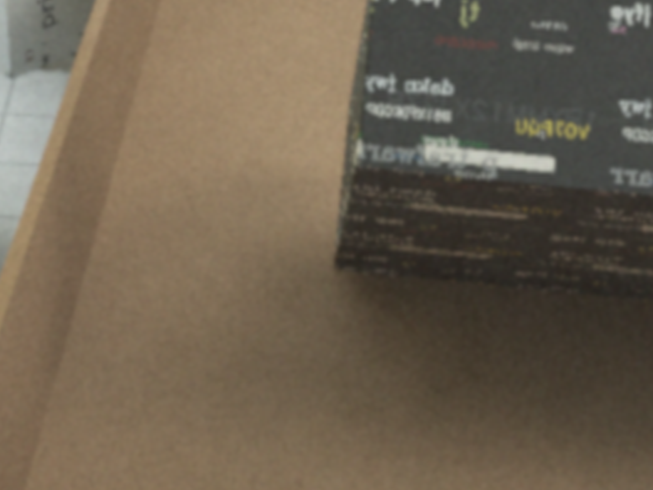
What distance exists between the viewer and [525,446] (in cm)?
44.7

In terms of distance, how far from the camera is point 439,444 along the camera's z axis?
17.51 inches

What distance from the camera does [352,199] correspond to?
0.395 m

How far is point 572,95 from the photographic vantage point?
363 mm

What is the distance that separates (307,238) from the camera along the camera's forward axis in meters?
0.521
